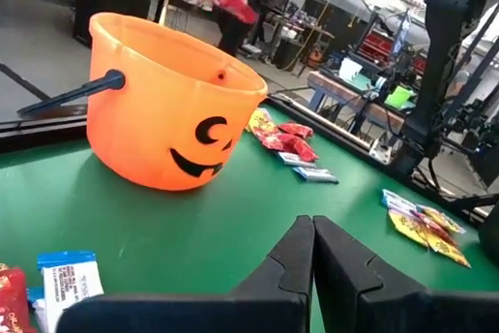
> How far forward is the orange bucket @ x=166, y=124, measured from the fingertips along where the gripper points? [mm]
172
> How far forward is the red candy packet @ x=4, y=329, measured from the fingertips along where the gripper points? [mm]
30
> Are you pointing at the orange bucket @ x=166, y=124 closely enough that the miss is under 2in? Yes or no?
no
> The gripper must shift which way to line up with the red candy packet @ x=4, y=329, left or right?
left
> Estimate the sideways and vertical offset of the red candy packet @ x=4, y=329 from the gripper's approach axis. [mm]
left 160 and down 77
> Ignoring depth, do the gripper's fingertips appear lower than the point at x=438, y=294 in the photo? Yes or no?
no
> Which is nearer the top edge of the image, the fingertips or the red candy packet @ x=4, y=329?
the fingertips
